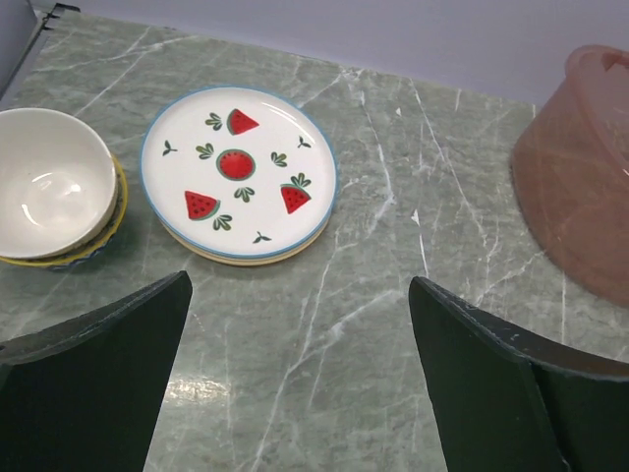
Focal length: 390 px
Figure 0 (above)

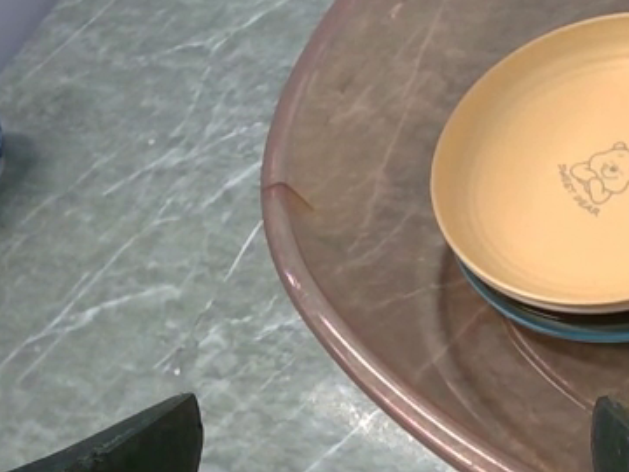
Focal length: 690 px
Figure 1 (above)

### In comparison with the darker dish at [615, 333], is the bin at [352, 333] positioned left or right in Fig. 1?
Left.

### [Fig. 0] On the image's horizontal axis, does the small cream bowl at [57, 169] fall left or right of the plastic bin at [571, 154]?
Left.

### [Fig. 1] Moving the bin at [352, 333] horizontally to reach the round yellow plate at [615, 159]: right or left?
Right.

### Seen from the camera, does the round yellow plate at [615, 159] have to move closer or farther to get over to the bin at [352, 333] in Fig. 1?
Closer.

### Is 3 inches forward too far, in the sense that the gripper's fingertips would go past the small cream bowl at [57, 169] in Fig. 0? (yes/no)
No.

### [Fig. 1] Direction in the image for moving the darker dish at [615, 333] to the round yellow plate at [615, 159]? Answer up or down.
Up.

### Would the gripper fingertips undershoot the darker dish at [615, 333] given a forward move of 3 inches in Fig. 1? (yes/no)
Yes.

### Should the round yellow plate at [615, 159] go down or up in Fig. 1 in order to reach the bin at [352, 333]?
Down.

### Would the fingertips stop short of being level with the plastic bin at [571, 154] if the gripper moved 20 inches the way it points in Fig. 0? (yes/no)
No.

